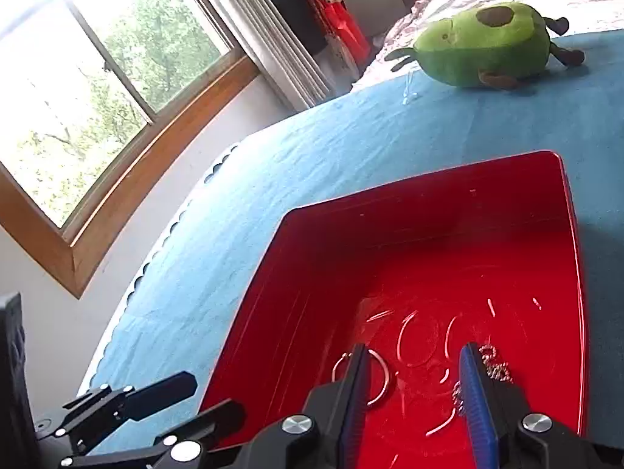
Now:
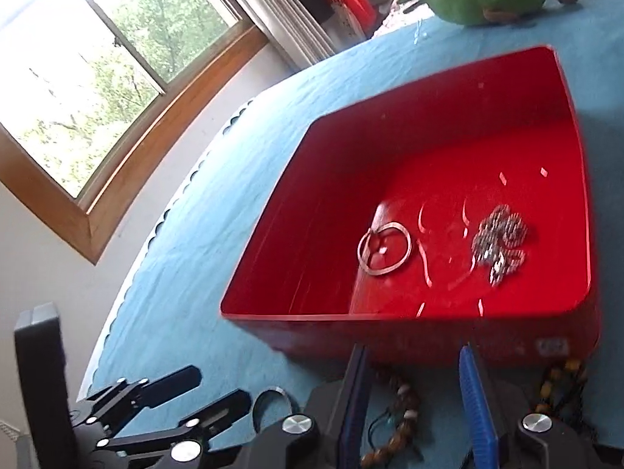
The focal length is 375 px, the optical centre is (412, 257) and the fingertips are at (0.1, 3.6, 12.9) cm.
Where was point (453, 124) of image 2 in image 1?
[440, 228]
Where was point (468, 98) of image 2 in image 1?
[457, 203]
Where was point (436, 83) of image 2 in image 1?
[422, 184]
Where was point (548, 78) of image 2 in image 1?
[550, 188]
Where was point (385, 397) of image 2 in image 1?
out of view
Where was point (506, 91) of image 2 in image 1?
[501, 197]
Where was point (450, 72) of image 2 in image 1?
[439, 173]
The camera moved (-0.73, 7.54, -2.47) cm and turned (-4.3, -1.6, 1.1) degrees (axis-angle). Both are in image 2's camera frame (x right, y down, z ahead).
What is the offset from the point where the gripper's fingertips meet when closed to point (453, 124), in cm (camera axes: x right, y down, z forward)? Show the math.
Same point in image 1: (440, 228)
Lens distortion: too large to triangulate
Depth ≈ 33.1 cm
Right of the camera ≈ 3.8 cm
Down from the camera ≈ -12.4 cm
From the fingertips = (right, down, depth) - fingertips = (3.8, -12.4, 33.1) - (0.1, 3.6, 12.9) = (3.7, -16.0, 20.2) cm
Between the fingers? no
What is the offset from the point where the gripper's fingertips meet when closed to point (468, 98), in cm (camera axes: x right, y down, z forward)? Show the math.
Same point in image 1: (457, 203)
Lens distortion: too large to triangulate
Depth ≈ 30.5 cm
Right of the camera ≈ 4.9 cm
Down from the camera ≈ -13.9 cm
From the fingertips = (right, down, depth) - fingertips = (4.9, -13.9, 30.5) - (0.1, 3.6, 12.9) = (4.8, -17.5, 17.6) cm
Between the fingers? no
